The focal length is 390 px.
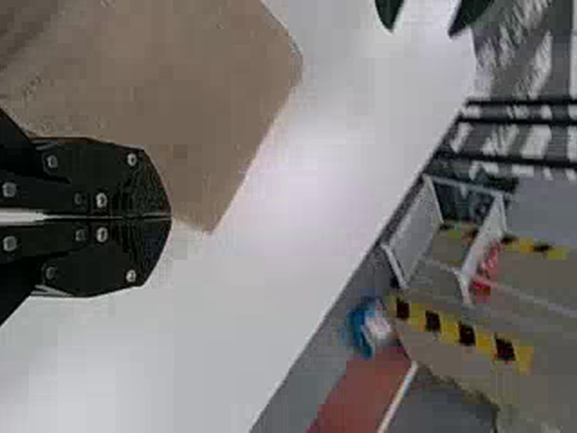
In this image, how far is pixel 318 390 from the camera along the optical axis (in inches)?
80.44

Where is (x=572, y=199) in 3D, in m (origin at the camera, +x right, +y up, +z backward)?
(1.721, 0.104, -2.295)

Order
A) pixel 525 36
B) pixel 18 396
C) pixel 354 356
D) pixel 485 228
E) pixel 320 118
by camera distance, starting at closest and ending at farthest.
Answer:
pixel 18 396
pixel 320 118
pixel 485 228
pixel 354 356
pixel 525 36

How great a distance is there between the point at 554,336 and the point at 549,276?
13.97 inches

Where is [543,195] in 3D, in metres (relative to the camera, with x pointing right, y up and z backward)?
(1.604, 0.131, -2.390)

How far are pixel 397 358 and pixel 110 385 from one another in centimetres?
263.3

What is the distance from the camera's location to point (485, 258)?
2008 mm

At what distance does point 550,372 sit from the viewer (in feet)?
5.770

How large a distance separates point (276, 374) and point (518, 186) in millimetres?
2577

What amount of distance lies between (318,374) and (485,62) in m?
2.461

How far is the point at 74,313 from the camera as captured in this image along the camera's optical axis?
0.306 m

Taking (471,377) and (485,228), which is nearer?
(485,228)

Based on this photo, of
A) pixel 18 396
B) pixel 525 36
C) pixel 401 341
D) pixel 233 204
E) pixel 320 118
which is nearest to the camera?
pixel 18 396

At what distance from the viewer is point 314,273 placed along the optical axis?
503 mm

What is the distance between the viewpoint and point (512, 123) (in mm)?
2251

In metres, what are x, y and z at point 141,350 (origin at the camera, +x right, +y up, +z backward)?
(-0.130, -0.119, -0.351)

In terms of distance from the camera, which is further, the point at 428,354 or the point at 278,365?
the point at 428,354

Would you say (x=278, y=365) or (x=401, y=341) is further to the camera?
(x=401, y=341)

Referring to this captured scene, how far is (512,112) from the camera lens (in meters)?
3.261

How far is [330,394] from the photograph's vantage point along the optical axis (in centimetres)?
214.1

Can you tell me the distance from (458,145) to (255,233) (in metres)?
2.622

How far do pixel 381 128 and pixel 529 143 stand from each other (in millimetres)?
4228

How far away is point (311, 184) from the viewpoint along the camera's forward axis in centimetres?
46.9
